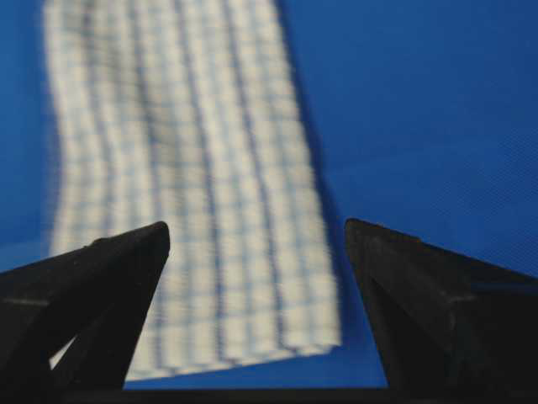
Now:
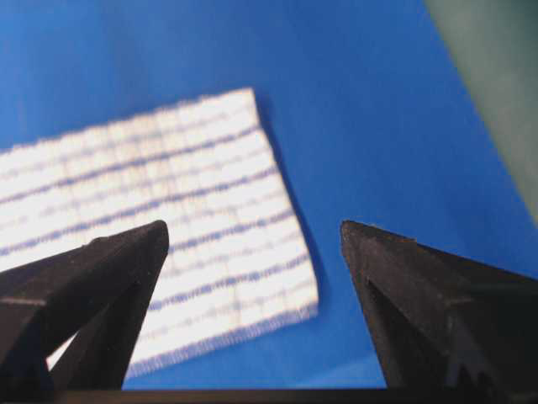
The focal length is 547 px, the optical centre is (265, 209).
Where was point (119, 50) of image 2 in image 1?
out of view
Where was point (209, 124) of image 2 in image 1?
out of view
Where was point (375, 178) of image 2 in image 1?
out of view
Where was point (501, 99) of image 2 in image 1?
out of view
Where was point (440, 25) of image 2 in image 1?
out of view
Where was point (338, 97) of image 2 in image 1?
out of view
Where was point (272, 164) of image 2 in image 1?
out of view
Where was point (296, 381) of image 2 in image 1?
out of view
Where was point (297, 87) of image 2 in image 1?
out of view
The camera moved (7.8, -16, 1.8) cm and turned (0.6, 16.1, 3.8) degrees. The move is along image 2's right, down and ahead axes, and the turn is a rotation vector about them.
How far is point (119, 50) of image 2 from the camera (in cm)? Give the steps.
In image 1: out of view, so can't triangulate
Depth by eye ~ 33.3 cm
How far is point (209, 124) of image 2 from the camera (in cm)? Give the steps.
In image 1: out of view, so can't triangulate
Depth by eye ~ 31.7 cm
